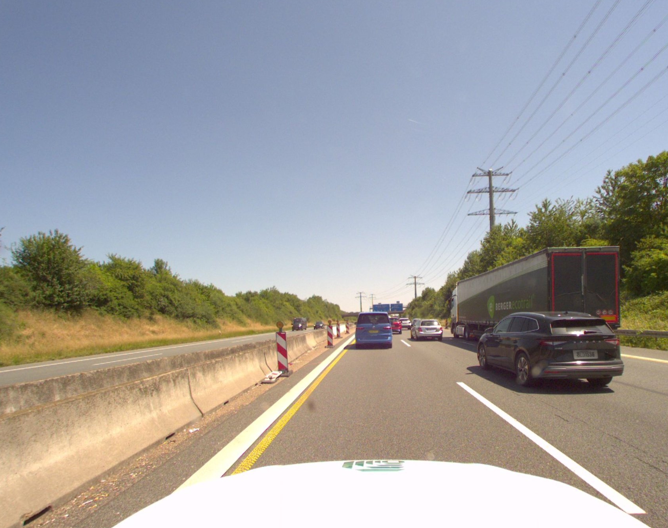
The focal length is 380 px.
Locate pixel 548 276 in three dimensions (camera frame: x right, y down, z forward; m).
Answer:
(7.63, 0.43, 12.94)

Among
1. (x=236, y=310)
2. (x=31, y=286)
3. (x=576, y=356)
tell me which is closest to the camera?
(x=576, y=356)

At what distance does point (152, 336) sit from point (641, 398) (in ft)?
151

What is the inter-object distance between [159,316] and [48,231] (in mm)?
18050

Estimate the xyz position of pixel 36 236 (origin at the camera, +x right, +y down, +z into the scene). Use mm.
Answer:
(-26516, -2148, 37806)

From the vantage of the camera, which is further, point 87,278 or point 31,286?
point 87,278

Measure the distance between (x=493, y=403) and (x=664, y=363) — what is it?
8.38 meters

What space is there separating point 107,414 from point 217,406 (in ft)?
8.53

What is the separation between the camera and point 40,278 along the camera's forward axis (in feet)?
120

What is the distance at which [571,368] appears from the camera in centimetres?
666

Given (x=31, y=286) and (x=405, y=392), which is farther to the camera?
(x=31, y=286)

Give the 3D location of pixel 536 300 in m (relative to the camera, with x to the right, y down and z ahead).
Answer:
(7.75, 1.37, 13.88)

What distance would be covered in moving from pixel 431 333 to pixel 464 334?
238 centimetres

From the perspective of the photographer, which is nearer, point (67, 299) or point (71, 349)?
point (71, 349)

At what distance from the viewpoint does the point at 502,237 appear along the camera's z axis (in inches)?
2322

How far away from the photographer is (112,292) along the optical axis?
44.4 m

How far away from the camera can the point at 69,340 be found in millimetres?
32502

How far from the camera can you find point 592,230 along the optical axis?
36867mm

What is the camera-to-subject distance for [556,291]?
489 inches

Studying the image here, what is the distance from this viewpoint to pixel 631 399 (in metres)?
6.03

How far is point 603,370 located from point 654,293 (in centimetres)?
2154

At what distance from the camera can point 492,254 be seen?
5708cm

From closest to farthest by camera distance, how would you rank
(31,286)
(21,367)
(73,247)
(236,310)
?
(21,367), (31,286), (73,247), (236,310)
